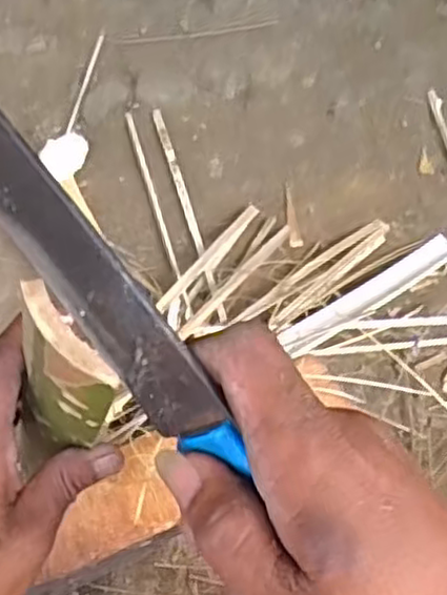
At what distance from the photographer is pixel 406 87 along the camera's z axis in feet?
4.420

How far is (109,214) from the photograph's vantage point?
3.640 ft

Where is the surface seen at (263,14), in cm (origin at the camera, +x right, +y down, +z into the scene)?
(6.6, -49.4, 143.4)

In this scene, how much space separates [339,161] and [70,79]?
0.484 m

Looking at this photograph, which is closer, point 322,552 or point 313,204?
point 322,552

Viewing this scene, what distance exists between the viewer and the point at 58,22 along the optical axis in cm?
143.4

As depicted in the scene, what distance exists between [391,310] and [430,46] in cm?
60.0

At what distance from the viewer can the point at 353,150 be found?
1.257m

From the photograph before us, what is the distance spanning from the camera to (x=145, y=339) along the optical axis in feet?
0.721

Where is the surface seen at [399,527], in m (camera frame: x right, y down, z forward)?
(0.046, 0.060, 0.193)

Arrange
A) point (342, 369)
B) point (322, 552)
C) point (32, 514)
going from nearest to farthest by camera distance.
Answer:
1. point (322, 552)
2. point (32, 514)
3. point (342, 369)

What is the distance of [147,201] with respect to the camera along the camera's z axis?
114.7cm

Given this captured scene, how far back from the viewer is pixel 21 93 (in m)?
1.325

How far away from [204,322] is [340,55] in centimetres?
64.6

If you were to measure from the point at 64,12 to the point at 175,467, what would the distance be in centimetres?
138.6

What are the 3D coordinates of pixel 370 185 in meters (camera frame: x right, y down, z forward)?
(0.224, -0.166, 1.218)

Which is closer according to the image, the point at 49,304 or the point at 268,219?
the point at 49,304

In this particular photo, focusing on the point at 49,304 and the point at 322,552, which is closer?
the point at 322,552

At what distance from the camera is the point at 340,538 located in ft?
0.604

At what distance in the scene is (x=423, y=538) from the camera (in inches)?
7.71

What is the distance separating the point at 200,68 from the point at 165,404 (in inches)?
46.61

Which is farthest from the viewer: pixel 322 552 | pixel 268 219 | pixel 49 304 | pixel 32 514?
pixel 268 219

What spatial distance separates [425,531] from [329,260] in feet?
3.001
